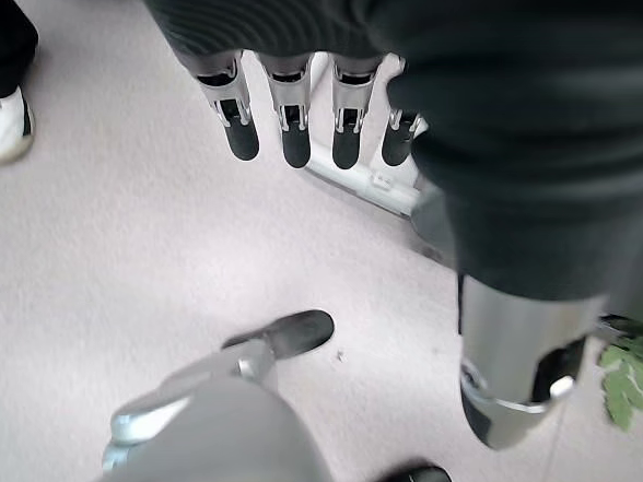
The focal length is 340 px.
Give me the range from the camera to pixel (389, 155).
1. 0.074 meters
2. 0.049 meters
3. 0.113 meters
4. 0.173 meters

4

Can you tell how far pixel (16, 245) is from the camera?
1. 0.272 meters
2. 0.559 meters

2

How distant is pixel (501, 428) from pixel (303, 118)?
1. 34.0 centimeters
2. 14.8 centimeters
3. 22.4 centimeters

2

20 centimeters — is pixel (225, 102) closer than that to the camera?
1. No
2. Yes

2

